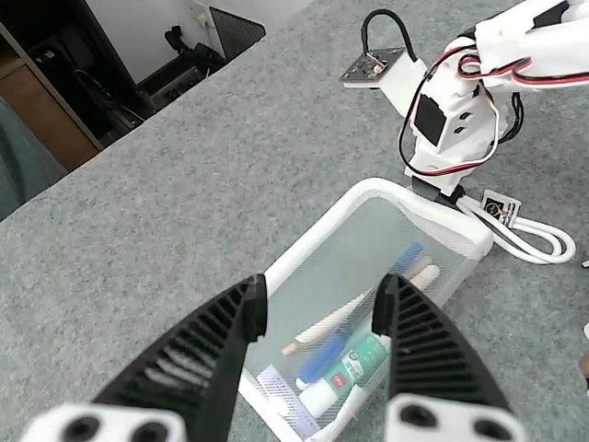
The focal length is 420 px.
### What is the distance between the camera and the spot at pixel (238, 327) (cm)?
It's about 10.9 centimetres away.

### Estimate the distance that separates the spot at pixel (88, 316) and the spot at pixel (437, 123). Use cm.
Somewhere around 33.7 centimetres.

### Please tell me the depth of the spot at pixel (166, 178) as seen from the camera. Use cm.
I'd estimate 46.1 centimetres.

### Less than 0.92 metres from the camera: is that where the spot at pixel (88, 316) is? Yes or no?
Yes

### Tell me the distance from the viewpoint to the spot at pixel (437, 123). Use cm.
That's 27.5 centimetres.

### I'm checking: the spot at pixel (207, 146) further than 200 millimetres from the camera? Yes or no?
Yes

